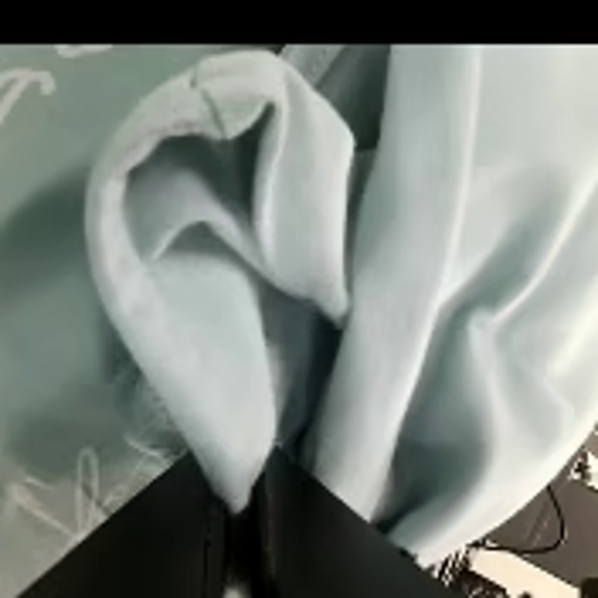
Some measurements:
Work out how far point <79, 90> is from the camera's viewpoint. Measure in cm. Format: JSON
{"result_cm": 14.1}
Distance of point <100, 127> from the lens? Measure in cm. Format: JSON
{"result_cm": 14.8}
Range to point <11, 141>? Measure in cm. Format: JSON
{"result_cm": 13.3}
Report the depth value at point <56, 127>. Measure in cm. Format: JSON
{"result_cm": 14.0}
Looking at this photo, what's the depth of point <62, 253>? Measure in cm. Format: JSON
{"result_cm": 15.4}
Please give distance of point <100, 127> from point <39, 174>. Measure in cm. Format: JSON
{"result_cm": 1.5}
Guess how far point <79, 208> is from the lens. Measure in cm. Format: JSON
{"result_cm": 15.2}
